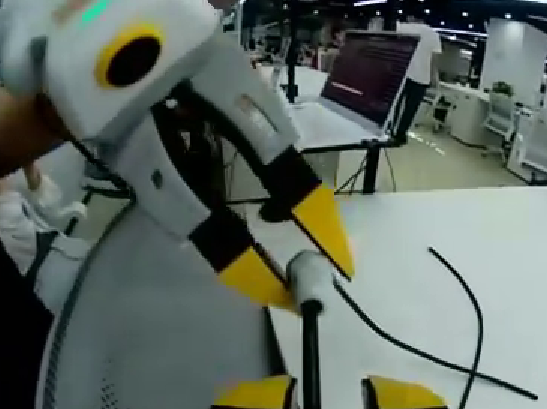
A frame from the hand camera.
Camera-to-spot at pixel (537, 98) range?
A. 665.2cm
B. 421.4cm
B
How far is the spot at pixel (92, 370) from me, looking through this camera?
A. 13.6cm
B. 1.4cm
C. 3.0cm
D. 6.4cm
A
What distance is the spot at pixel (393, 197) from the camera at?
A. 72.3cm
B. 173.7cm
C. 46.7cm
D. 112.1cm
A
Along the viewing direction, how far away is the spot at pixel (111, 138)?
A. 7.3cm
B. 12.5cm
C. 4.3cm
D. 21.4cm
B
